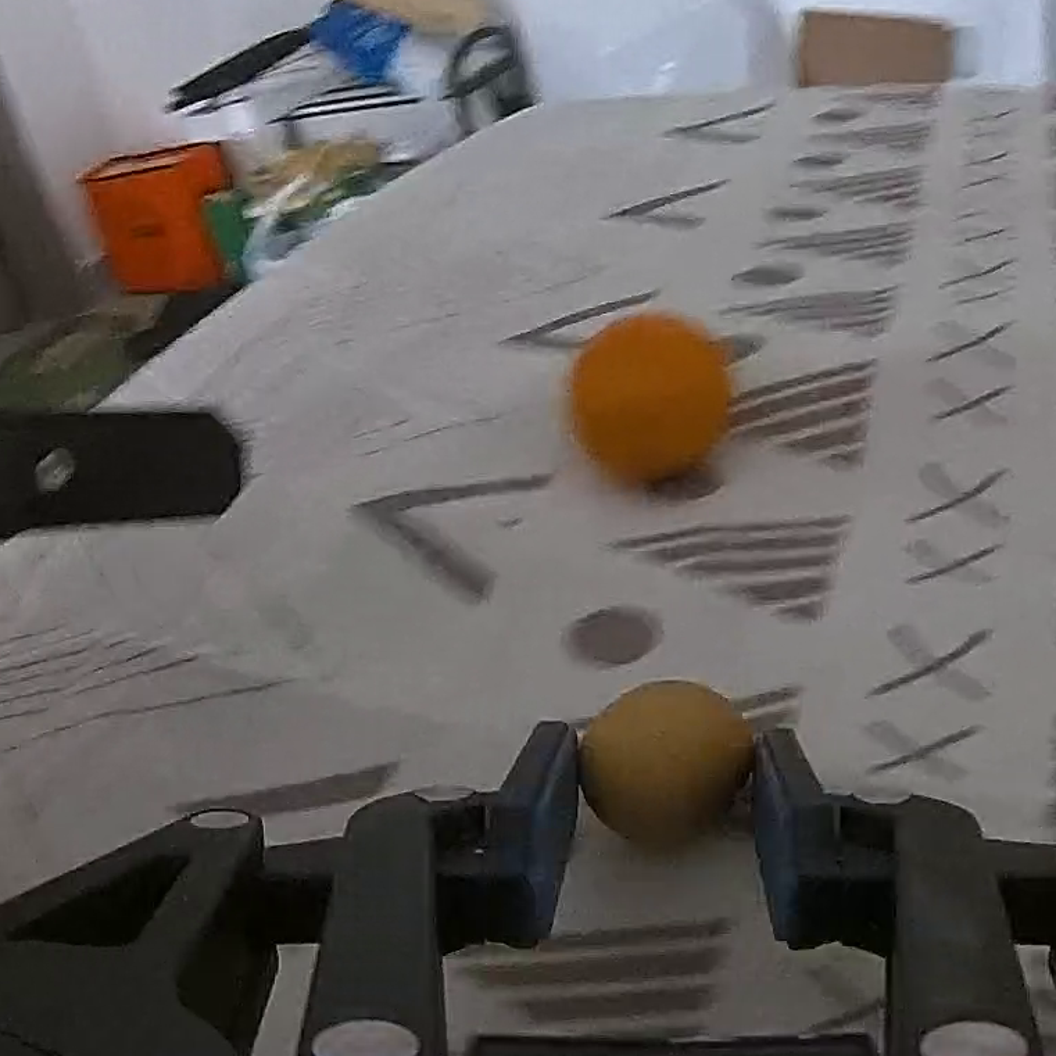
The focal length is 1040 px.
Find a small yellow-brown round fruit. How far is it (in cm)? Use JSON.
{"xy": [668, 759], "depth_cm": 13.0}
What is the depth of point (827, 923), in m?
0.09
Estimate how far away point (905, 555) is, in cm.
21.0
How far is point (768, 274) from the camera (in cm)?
30.9
